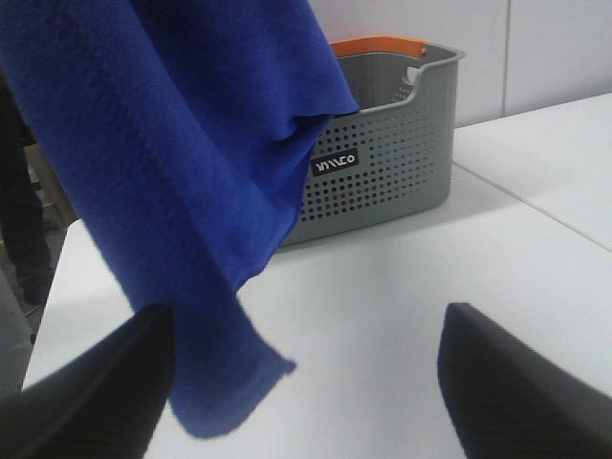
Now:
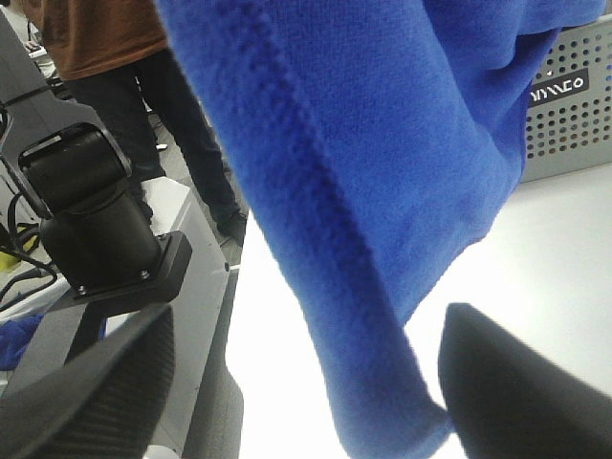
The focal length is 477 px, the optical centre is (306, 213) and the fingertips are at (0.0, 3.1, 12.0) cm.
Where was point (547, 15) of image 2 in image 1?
[309, 103]
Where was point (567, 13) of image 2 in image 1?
[323, 103]
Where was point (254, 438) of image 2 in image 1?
out of view
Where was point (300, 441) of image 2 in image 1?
out of view
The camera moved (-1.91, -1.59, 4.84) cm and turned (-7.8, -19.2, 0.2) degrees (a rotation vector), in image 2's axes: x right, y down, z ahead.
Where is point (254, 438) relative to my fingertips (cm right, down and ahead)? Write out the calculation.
In image 1: out of view, so can't triangulate
Depth by eye ≈ 34.2 cm
Right of the camera ≈ -3.6 cm
Down from the camera ≈ 16.0 cm
From the fingertips = (right, down, depth) - fingertips = (-3.6, 16.0, 34.2) - (0.0, 3.1, 12.0) = (-3.6, 12.9, 22.2) cm
Between the fingers? no
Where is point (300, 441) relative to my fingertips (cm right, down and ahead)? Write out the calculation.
In image 1: out of view, so can't triangulate
Depth by eye ≈ 33.1 cm
Right of the camera = (x - centre x) · depth / focal length = (300 - 306) · 33.1 / 477 = -0.4 cm
Down from the camera = (y - centre y) · depth / focal length = (441 - 213) · 33.1 / 477 = 15.8 cm
From the fingertips = (right, down, depth) - fingertips = (-0.4, 15.8, 33.1) - (0.0, 3.1, 12.0) = (-0.4, 12.7, 21.1) cm
Between the fingers? no
